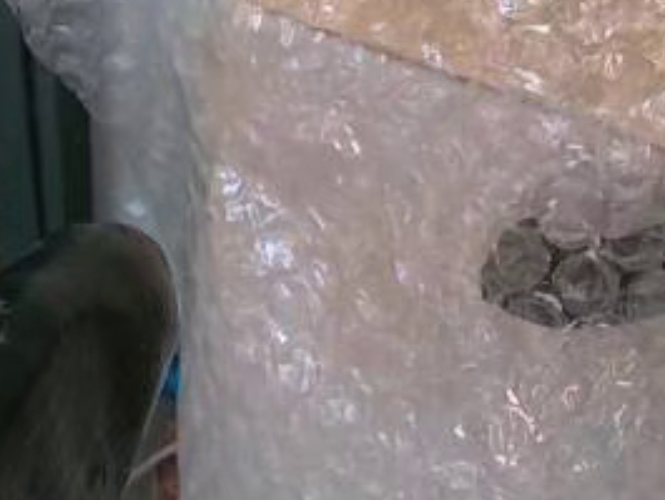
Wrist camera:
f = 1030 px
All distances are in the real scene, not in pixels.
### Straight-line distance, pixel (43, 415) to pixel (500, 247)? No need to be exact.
0.09 m.

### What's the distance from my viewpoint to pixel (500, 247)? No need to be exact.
0.16 m.

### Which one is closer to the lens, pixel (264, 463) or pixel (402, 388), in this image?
Pixel (402, 388).

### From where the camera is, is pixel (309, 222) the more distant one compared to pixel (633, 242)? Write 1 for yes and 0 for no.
1

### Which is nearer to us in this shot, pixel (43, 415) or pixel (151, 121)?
Pixel (43, 415).

